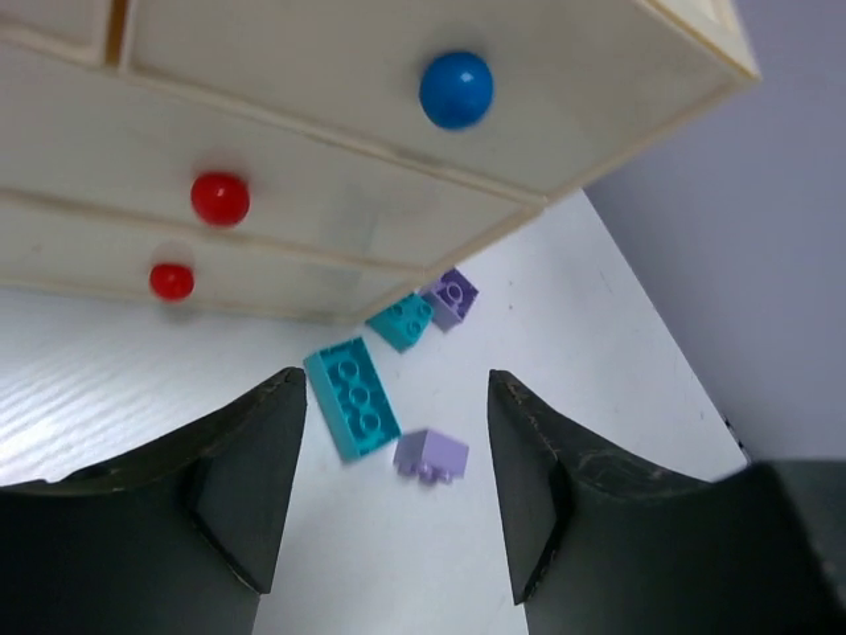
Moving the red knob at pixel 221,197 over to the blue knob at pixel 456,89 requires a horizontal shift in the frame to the right.
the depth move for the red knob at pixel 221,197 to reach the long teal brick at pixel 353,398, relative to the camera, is farther
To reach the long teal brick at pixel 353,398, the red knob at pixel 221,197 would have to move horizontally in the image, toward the right.
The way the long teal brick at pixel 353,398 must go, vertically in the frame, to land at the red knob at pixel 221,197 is up.
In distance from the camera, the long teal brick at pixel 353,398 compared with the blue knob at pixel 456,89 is farther.
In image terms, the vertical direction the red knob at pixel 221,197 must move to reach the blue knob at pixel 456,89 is up.
